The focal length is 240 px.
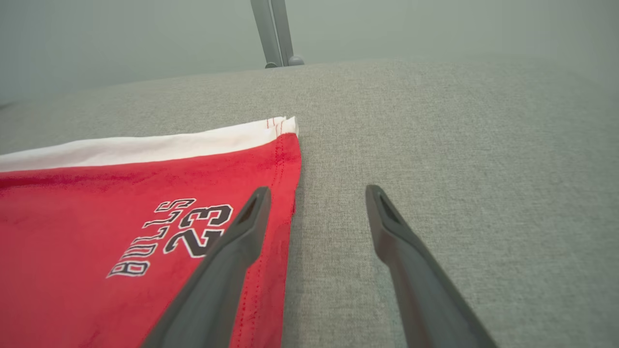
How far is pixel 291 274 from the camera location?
0.13m

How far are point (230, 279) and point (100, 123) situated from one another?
29.4 cm

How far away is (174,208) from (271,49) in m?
0.55

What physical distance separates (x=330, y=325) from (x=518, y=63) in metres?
0.36

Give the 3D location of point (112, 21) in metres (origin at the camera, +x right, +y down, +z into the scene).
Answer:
(-0.467, -0.364, 0.537)

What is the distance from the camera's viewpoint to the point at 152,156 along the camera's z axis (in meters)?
0.18

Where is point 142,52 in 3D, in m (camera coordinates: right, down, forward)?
(-0.430, -0.312, 0.596)

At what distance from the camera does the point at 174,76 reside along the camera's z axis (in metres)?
0.64

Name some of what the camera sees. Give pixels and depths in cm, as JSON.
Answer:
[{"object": "shorts", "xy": [120, 218], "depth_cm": 15.3}]

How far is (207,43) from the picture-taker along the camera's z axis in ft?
1.89

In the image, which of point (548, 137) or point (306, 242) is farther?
point (548, 137)

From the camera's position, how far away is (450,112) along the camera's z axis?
21.0 cm

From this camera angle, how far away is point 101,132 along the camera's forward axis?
0.788ft

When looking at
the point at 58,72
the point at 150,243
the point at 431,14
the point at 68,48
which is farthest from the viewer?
the point at 58,72

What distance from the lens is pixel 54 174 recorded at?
0.17 m

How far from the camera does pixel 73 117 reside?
275mm

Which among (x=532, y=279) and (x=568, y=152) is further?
(x=568, y=152)

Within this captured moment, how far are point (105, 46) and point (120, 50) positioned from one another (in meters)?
0.04
